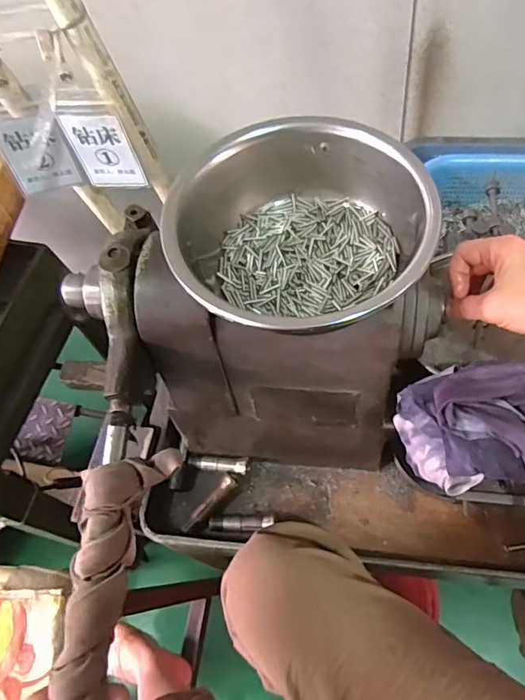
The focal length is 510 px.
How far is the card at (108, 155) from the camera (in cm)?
51.4
